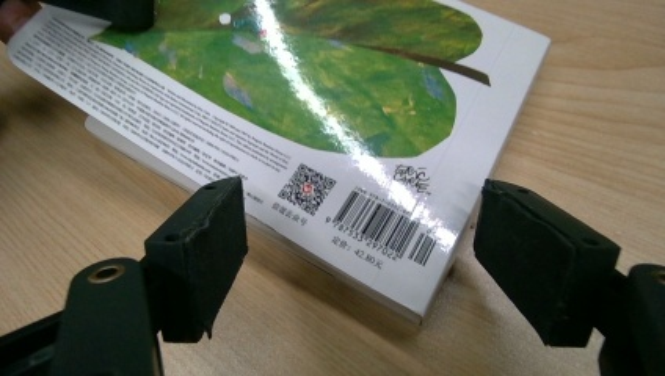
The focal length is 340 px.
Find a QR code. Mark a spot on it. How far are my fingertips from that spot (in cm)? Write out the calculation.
Where the fingertips would meet: pixel (358, 207), depth ≈ 11.2 cm
QR code: pixel (306, 191), depth ≈ 11.8 cm
Forward = object depth − fingertip depth = 11.8 − 11.2 = 0.6 cm
Right of the fingertips ≈ -1.8 cm
Down from the fingertips ≈ -0.5 cm
Straight-line distance = √(forward² + right² + down²) = √(0.6² + (-1.8)² + (-0.5)²) = 2.0 cm
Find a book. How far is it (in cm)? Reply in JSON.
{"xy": [345, 101], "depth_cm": 12.3}
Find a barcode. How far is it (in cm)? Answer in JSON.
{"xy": [366, 216], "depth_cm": 11.1}
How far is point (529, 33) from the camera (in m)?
0.130
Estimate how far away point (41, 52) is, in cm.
14.4
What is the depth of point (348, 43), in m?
0.142
